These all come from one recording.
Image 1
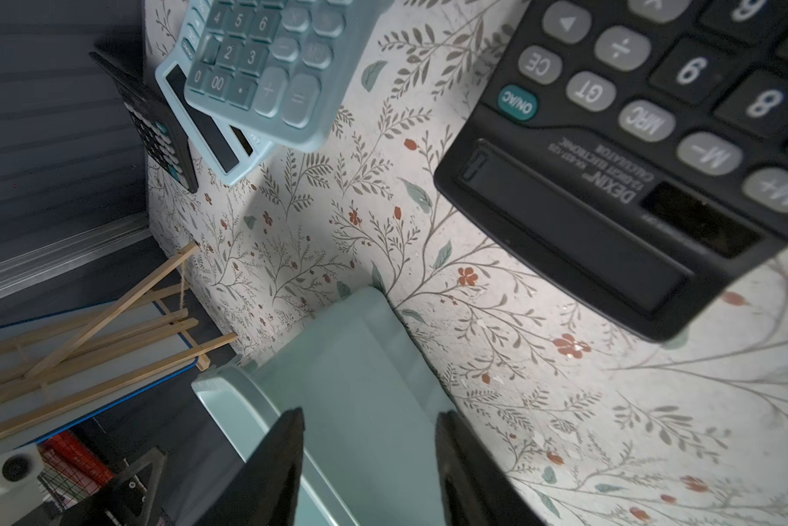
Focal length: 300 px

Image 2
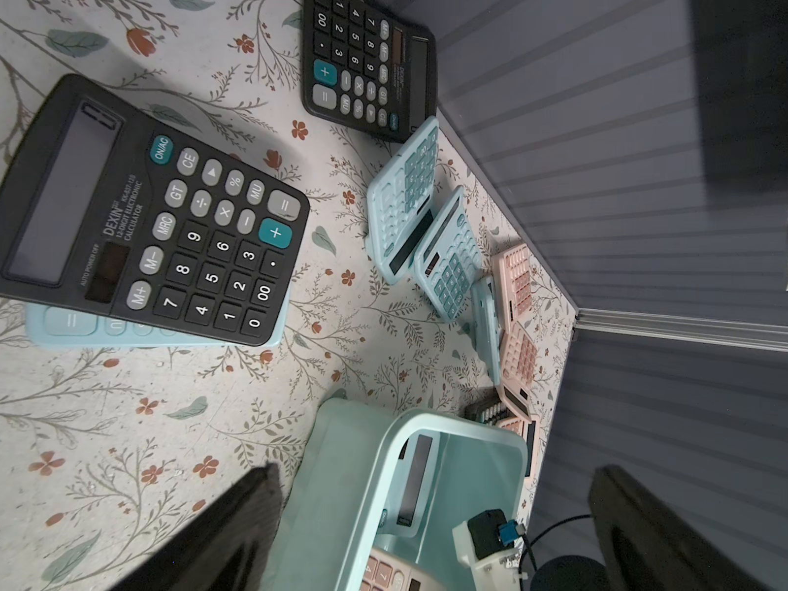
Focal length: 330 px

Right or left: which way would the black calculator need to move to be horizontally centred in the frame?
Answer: Right
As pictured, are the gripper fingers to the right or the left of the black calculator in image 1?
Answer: Left
